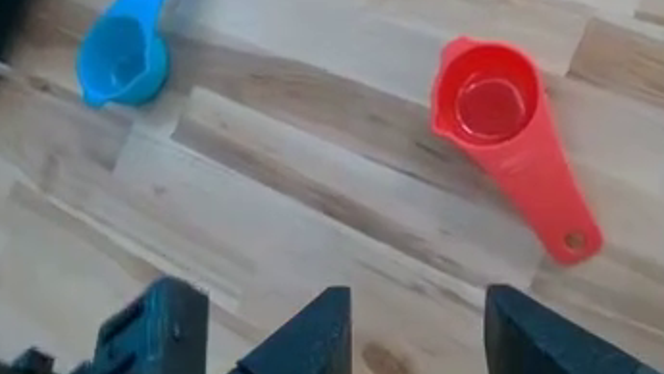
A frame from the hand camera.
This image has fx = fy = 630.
The straight-line distance between the gripper tips and the small blue cup @ column 126, row 58 is 426mm.
